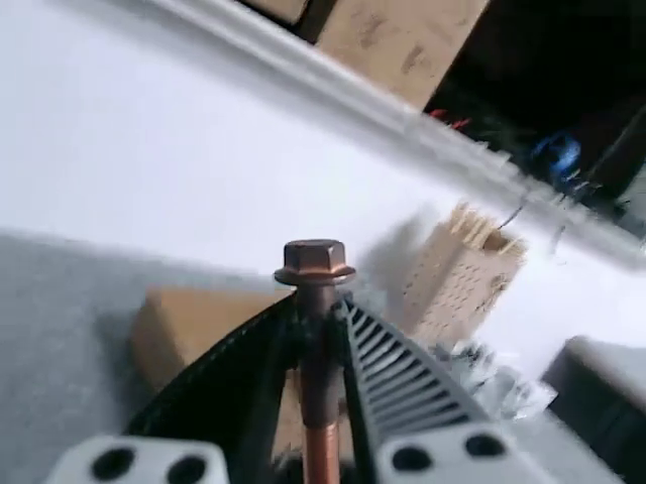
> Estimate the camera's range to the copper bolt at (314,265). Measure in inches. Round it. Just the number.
5
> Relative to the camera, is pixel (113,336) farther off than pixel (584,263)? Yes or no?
no
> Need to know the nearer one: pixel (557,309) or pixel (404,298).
pixel (404,298)
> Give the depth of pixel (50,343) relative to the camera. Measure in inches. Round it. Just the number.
13
